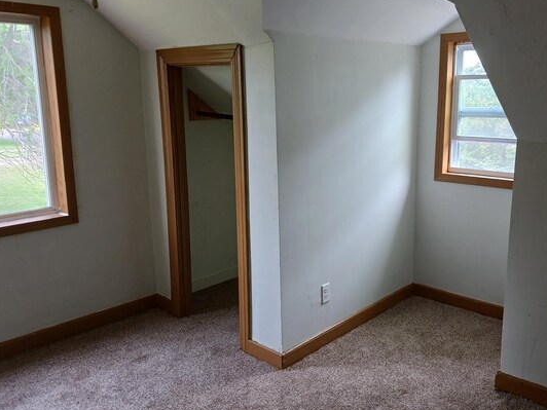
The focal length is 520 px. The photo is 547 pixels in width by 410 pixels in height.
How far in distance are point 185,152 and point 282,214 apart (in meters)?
1.02

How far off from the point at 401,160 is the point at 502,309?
3.87ft

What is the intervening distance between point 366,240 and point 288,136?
1.00 metres

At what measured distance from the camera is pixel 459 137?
343 centimetres

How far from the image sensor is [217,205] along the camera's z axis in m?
4.02

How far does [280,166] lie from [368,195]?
2.75 feet

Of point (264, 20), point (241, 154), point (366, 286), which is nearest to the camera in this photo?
point (264, 20)

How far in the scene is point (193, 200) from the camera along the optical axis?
3.85 m

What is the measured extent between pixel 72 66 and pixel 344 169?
1.71 metres

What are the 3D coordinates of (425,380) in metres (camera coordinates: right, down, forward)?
(0.79, 0.91, 2.68)

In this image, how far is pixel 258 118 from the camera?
2670 millimetres

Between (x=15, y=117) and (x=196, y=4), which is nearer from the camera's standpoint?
(x=196, y=4)

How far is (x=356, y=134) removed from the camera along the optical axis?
10.1 feet

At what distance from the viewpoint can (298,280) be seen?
2.86 m

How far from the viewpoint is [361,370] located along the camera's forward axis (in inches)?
110

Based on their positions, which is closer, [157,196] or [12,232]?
[12,232]

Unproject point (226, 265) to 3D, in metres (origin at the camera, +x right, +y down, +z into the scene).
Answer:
(-0.37, 0.49, 4.18)

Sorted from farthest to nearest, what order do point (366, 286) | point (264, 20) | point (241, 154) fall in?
point (366, 286) → point (241, 154) → point (264, 20)

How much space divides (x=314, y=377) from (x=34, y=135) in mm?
2125

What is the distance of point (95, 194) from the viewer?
10.8 ft

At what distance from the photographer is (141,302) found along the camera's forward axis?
363cm

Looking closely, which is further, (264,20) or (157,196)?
(157,196)

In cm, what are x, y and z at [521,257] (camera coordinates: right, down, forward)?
(118, 25, 242)
